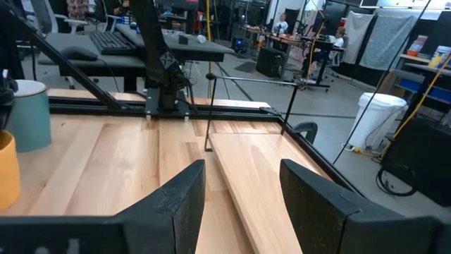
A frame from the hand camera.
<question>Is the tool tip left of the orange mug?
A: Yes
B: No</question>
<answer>B</answer>
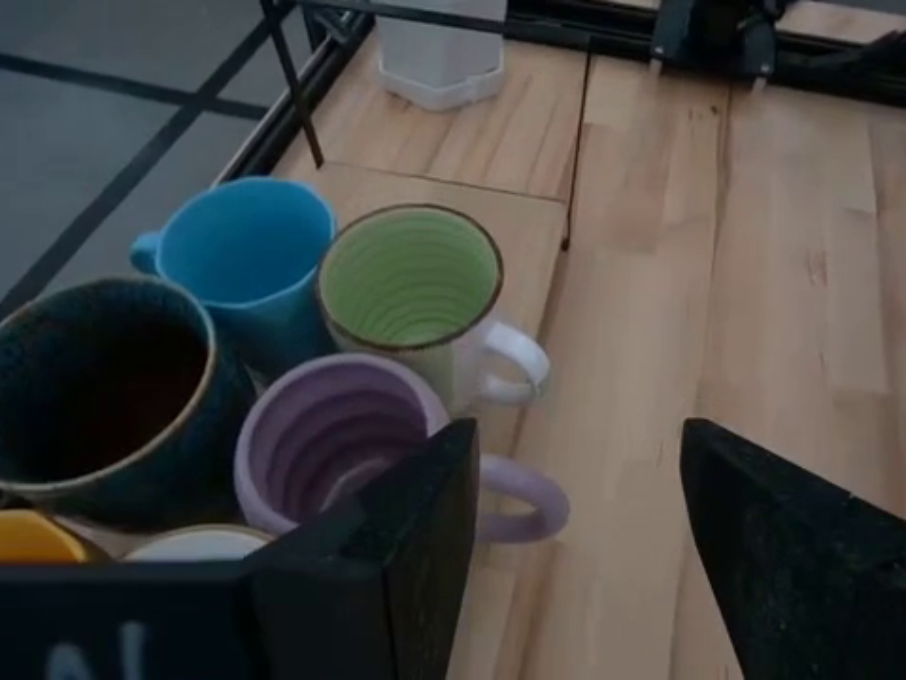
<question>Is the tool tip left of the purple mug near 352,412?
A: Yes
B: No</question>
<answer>B</answer>
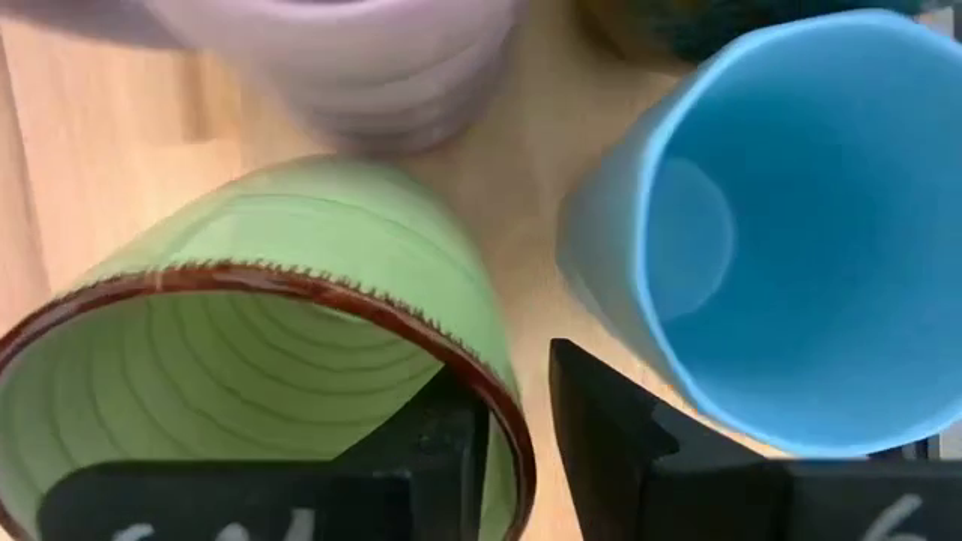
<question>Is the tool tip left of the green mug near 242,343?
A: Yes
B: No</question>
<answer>B</answer>
